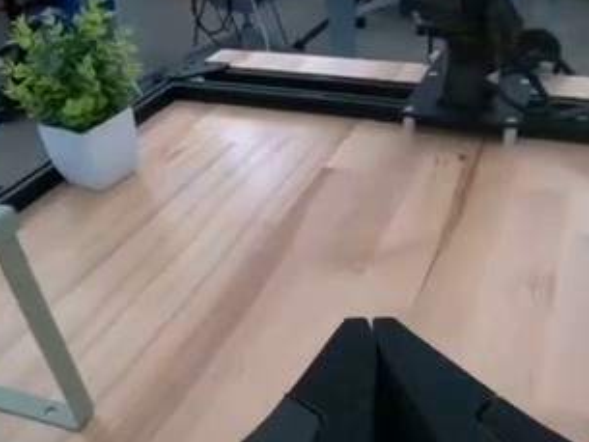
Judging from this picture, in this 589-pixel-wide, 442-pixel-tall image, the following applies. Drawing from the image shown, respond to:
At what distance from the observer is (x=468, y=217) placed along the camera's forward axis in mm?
540

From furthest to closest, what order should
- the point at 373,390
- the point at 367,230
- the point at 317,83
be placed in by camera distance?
the point at 317,83 > the point at 367,230 > the point at 373,390

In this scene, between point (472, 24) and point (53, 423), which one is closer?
point (53, 423)

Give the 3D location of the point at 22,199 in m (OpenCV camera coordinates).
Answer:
(-0.262, -0.020, 0.612)

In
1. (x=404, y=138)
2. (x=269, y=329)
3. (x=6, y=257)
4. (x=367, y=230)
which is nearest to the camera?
(x=6, y=257)

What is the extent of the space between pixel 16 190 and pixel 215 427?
1.176ft

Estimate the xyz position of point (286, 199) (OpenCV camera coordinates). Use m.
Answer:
(-0.007, -0.019, 0.588)

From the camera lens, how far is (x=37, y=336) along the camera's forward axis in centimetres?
33.3

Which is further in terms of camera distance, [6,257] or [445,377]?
[6,257]

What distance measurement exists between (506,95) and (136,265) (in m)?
0.429

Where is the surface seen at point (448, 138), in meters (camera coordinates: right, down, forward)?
(0.167, -0.089, 0.673)

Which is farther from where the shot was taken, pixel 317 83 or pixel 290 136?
pixel 317 83

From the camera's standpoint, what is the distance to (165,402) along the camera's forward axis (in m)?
0.391

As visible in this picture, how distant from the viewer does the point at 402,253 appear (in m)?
0.503

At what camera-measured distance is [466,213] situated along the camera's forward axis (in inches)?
21.50

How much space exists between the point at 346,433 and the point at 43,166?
0.643 meters

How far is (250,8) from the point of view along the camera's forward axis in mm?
2826

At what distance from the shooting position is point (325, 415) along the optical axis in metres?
0.069

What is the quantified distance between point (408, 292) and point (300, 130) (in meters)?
0.305

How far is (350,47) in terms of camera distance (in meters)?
2.635

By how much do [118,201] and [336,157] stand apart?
22.2 centimetres

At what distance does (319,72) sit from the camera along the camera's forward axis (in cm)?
83.9

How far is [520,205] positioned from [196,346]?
0.310 metres
